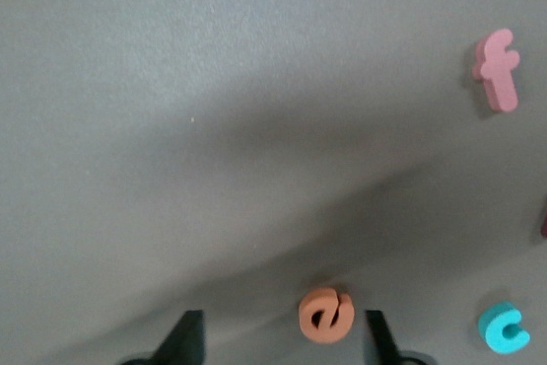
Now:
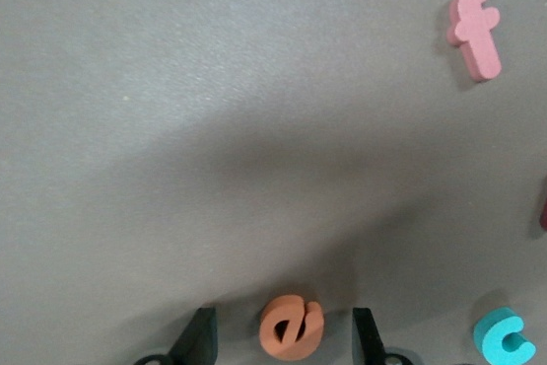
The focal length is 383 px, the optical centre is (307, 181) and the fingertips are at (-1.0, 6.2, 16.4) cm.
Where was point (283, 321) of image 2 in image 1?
[320, 310]
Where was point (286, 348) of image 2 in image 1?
[321, 333]
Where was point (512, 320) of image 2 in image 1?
[511, 312]
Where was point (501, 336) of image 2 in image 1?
[502, 326]
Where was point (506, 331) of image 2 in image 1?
[506, 322]
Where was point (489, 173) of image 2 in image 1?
[500, 189]
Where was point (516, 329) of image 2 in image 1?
[515, 321]
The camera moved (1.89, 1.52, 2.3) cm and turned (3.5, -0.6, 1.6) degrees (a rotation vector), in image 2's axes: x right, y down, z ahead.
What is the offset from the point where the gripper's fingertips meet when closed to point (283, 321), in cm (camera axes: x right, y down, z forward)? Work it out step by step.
Match in image 1: (320, 310)
Lens distortion: small
With the camera's turn undone = (320, 310) rotated by (-3.5, 0.6, -1.6) degrees = (328, 336)
Parallax in x = 328 - 283 = 45 px
Pixels from centre = 328 - 307 = 21 px
Depth = (focal length * move right - pixels from centre * move ahead) / parallax = (383 * 1.89 - 21 * 2.3) / 45 = (723.87 - 48.3) / 45 = 675.57 / 45 = 15.0 cm
Right of the camera = (x - centre x) * depth / focal length = (283 - 307) * 15.0 / 383 = -0.9 cm
Down from the camera = (y - centre y) * depth / focal length = (321 - 181) * 15.0 / 383 = 5.5 cm
Offset = (right, down, depth) - fingertips = (-0.9, 5.5, 15.0) - (-1.0, 6.2, 16.4) = (0.1, -0.7, -1.4) cm
If I closed now, would that point be between the fingertips? yes
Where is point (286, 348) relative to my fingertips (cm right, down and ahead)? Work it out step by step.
Match in image 1: (321, 333)
Lens distortion: small
With the camera's turn undone = (321, 333) rotated by (-3.5, 0.6, -1.6) degrees = (330, 360)
Parallax in x = 330 - 286 = 44 px
Pixels from centre = 330 - 307 = 23 px
Depth = (focal length * move right - pixels from centre * move ahead) / parallax = (383 * 1.89 - 23 * 2.3) / 44 = (723.87 - 52.9) / 44 = 670.97 / 44 = 15.2 cm
Right of the camera = (x - centre x) * depth / focal length = (286 - 307) * 15.2 / 383 = -0.8 cm
Down from the camera = (y - centre y) * depth / focal length = (348 - 181) * 15.2 / 383 = 6.6 cm
Offset = (right, down, depth) - fingertips = (-0.8, 6.6, 15.2) - (-1.0, 6.2, 16.4) = (0.2, 0.4, -1.2) cm
If I closed now, would that point be between the fingertips? yes
